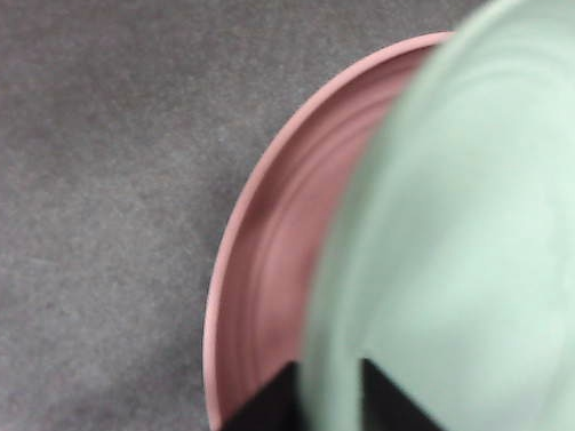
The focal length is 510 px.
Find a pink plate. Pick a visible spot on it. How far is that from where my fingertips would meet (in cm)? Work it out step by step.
Where the fingertips would meet: pixel (332, 378), depth ≈ 12.3 cm
Pink plate: pixel (274, 234), depth ≈ 15.6 cm
Ahead = object depth - fingertip depth = 15.6 - 12.3 = 3.3 cm
Right of the fingertips ≈ -1.7 cm
Down from the fingertips ≈ -3.6 cm
Total distance = sqrt(ahead^2 + right^2 + down^2) = sqrt(3.3^2 + (-1.7)^2 + (-3.6)^2) = 5.2 cm
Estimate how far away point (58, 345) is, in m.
0.161
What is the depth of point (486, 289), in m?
0.142
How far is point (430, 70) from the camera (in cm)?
12.3
